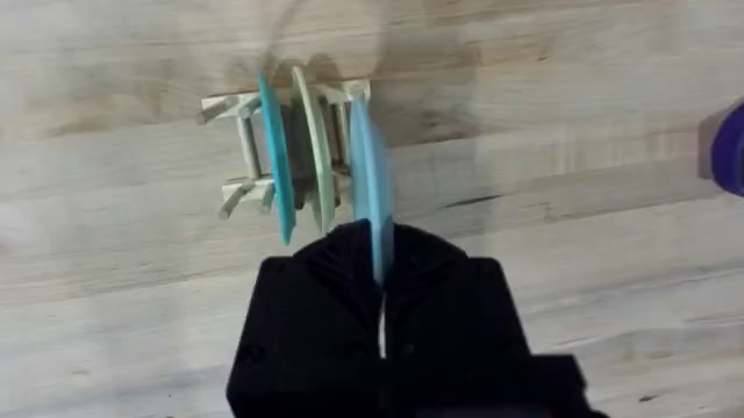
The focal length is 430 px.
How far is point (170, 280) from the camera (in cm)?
37.0
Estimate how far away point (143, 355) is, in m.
0.389
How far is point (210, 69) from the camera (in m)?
0.322
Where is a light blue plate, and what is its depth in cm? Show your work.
Position in the image: (270, 103)
Edges: (267, 81), (290, 234)
Apparent span = √((290 - 267)² + (234 - 81)²) = 155 px
Physical span ≈ 9.0 cm
Distance from the camera = focal length · physical span / apparent span = 430 · 9.0 / 155 = 25.0 cm
